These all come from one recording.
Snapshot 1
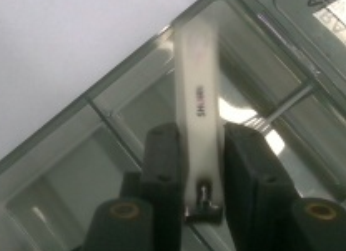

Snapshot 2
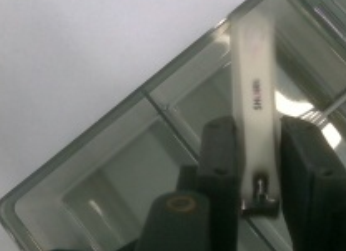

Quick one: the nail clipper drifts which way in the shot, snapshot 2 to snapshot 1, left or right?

left

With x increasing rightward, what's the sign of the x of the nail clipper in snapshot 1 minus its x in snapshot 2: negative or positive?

negative

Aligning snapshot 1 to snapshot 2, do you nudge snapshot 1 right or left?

right

